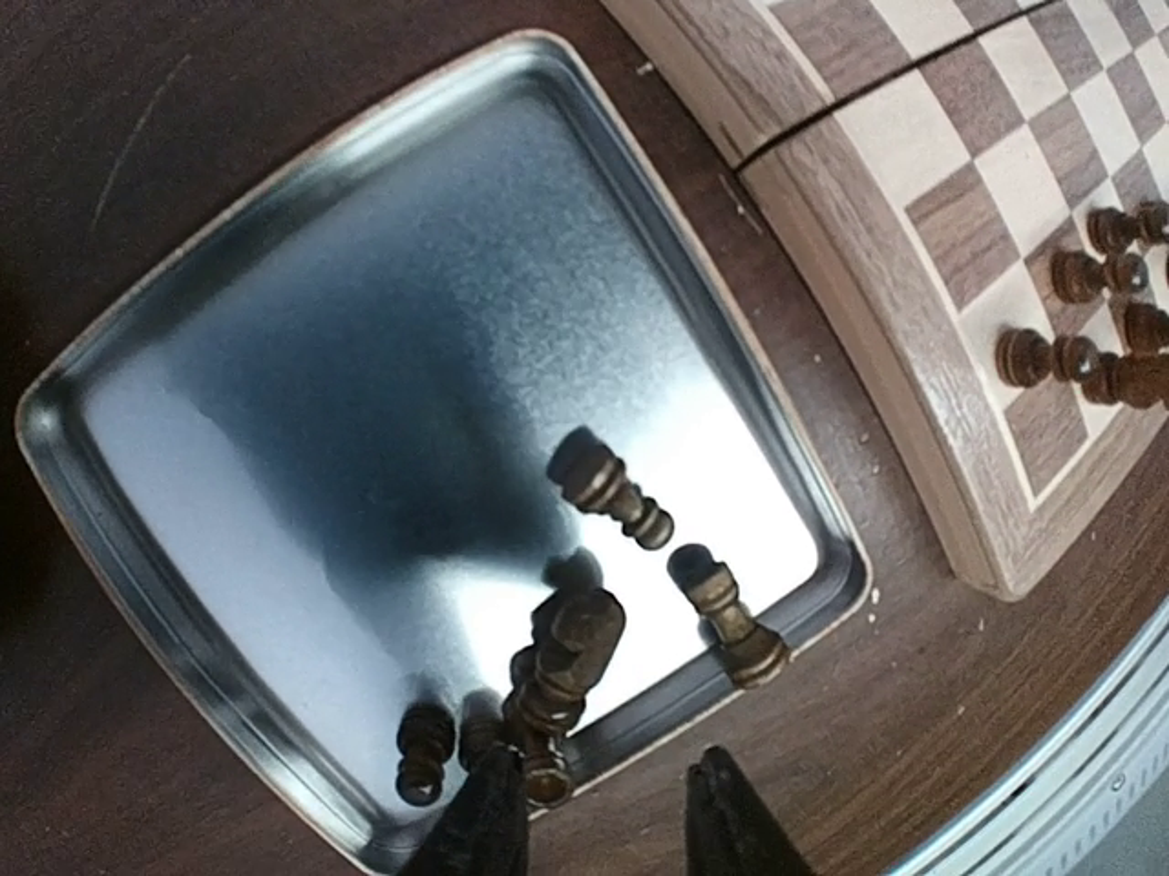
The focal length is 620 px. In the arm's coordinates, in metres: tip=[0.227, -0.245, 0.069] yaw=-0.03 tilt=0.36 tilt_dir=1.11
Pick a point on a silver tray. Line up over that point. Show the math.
Silver tray: pixel (366, 365)
Spot straight below the gripper: (579, 671)
Offset right in the image: about -0.047 m
Offset up in the image: about 0.070 m
Image right, in the arm's axes = (cos(yaw), sin(yaw)) = (cos(-0.03), sin(-0.03)) = (1.000, -0.030)
Image up, in the arm's axes = (-sin(yaw), cos(yaw)) = (0.030, 1.000)
Move = offset right * image right + offset up * image up = -0.047 * (1.000, -0.030) + 0.070 * (0.030, 1.000) = (-0.045, 0.071) m
Goal = tip + move = (0.227, -0.245) + (-0.045, 0.071) = (0.182, -0.174) m
Distance to move = sqrt((-0.045)^2 + 0.071^2) = 0.084 m
Lined up to begin with (within 0.02 m)? 0.084 >= 0.02, so no
